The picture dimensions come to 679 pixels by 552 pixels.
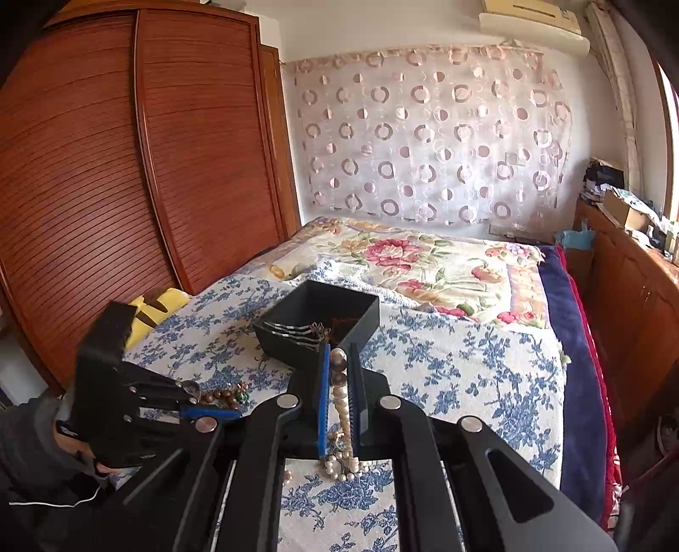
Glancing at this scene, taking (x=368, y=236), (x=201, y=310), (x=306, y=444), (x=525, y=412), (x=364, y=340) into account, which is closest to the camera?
(x=306, y=444)

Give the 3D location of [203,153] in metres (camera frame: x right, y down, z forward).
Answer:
(-0.584, -0.582, 0.923)

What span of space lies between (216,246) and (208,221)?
12.7 cm

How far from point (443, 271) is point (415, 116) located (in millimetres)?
1352

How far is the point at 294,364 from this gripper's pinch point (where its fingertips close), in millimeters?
221

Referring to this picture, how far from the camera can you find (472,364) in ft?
0.990

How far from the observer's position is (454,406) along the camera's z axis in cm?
25.5

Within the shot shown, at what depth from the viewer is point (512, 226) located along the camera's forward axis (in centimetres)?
167.6

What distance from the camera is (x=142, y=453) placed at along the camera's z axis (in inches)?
4.79

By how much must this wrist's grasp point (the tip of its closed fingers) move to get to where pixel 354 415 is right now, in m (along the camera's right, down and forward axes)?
(0.004, 0.004, -0.053)

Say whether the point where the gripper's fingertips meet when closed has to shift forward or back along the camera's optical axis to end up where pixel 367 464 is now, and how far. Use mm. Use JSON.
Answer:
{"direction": "forward", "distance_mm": 84}

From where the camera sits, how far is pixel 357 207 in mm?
2242

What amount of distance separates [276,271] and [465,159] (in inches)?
63.14

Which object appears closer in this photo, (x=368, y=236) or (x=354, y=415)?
(x=354, y=415)

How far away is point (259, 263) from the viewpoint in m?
1.131

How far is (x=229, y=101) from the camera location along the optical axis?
0.943m

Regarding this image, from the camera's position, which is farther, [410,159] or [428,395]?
[410,159]

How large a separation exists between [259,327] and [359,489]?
232 mm

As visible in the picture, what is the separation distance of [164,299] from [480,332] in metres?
0.817

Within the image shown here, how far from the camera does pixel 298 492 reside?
0.194 metres

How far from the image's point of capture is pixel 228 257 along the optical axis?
3.888 ft

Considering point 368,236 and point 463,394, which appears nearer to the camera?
point 463,394

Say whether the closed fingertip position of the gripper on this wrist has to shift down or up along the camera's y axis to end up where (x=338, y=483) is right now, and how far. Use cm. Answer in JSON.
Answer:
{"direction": "down", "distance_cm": 15.3}

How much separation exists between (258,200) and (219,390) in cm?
119.6

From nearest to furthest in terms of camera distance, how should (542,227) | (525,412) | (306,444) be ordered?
1. (306,444)
2. (525,412)
3. (542,227)

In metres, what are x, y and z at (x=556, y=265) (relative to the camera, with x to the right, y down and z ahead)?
(1.043, -0.101, 0.920)

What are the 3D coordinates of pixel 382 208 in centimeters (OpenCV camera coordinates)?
(38.5, -66.5, 214.3)
